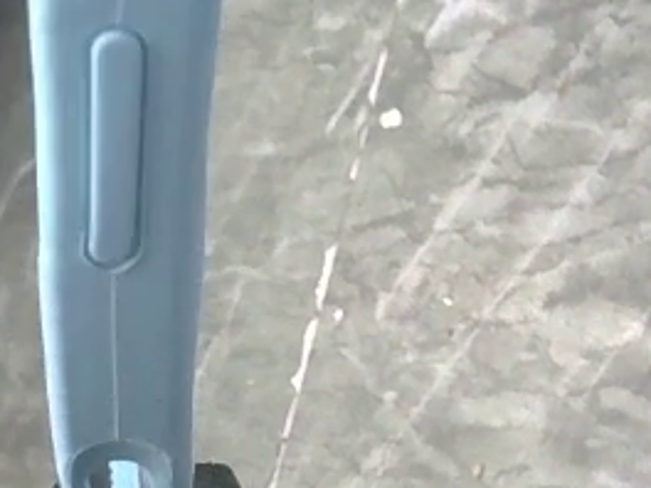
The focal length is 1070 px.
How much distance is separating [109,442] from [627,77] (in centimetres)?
23.6

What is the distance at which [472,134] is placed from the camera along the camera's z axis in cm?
31.7

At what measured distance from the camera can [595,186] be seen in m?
0.29

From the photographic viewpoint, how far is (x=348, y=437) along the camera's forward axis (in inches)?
12.56

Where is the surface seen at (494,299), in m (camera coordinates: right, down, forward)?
(0.045, 0.016, 0.302)

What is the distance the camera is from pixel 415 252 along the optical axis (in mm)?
320

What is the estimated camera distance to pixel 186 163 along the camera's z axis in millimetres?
75

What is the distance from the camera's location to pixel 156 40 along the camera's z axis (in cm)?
7.0

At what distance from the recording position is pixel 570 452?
0.923 ft

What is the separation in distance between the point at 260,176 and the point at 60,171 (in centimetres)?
28.6

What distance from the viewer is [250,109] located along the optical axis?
14.45 inches

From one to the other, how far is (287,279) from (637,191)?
0.11 meters

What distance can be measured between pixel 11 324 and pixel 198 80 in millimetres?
367

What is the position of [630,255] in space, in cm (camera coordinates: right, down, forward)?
(7.6, 0.4, 28.4)

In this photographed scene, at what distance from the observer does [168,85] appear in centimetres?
7.1

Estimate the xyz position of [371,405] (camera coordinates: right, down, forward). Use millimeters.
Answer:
(13, 48, 318)

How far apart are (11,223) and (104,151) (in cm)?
37.4
